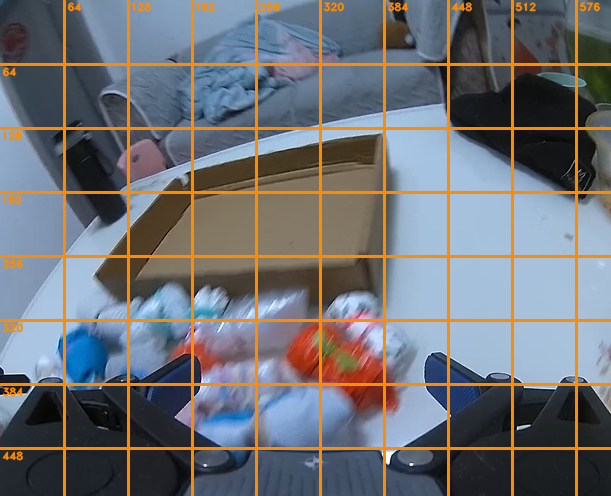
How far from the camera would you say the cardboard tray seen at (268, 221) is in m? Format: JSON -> {"estimate_m": 0.403}
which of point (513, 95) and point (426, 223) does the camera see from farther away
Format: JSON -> {"estimate": "point (513, 95)"}
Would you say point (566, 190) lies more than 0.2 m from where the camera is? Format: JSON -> {"estimate": true}
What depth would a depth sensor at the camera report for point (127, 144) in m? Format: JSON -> {"estimate_m": 1.436}
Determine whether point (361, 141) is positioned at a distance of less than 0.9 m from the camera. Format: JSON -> {"estimate": true}
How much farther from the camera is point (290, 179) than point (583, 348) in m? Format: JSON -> {"estimate_m": 0.298}
